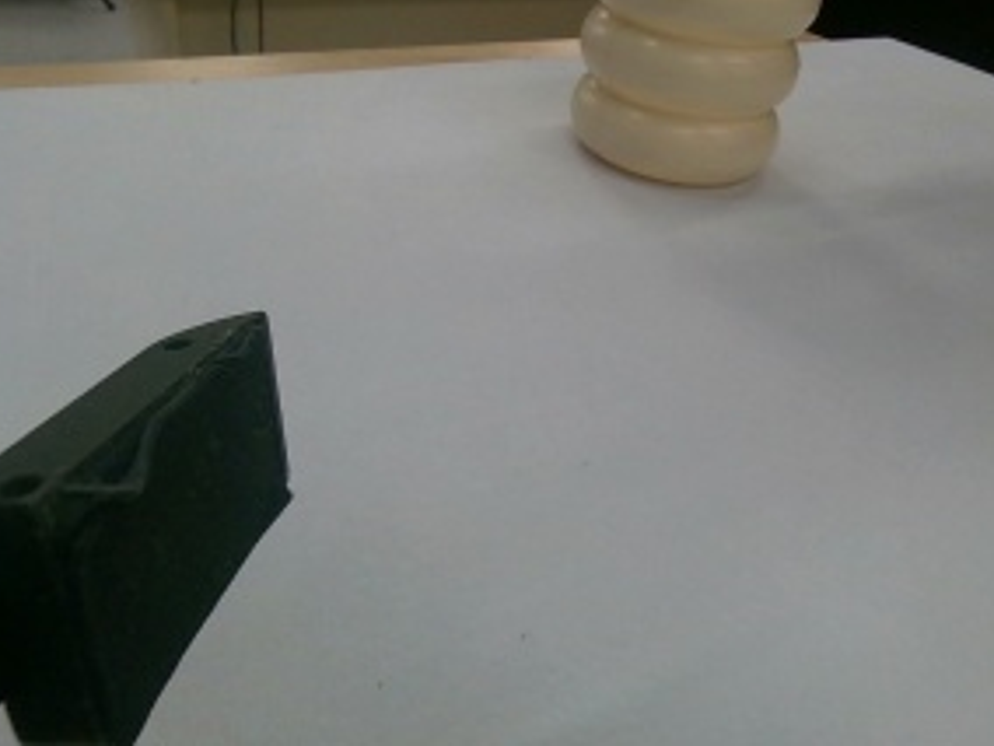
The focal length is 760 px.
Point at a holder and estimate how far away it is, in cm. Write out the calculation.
Location: (694, 54)
Opposite edges: (584, 38), (794, 73)
Size in the image = √((794 − 584)² + (73 − 38)²) = 213 px
Physical size ≈ 9.5 cm
Depth = focal length × physical size ÷ size in the image = 760 × 9.5 ÷ 213 = 33.9 cm
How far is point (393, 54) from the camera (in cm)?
51.6
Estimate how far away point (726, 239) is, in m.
0.320
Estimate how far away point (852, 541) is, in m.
0.192
